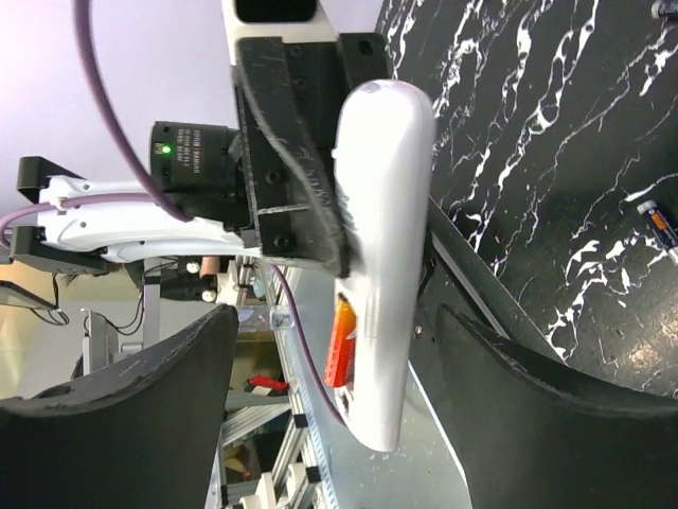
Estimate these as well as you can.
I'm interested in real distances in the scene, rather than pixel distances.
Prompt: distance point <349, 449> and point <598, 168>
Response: ~0.531 m

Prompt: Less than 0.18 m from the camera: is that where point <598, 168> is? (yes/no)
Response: No

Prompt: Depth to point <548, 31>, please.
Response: ~0.334 m

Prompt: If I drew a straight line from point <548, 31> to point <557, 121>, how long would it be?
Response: ~0.078 m

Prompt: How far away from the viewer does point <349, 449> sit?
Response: ~0.643 m

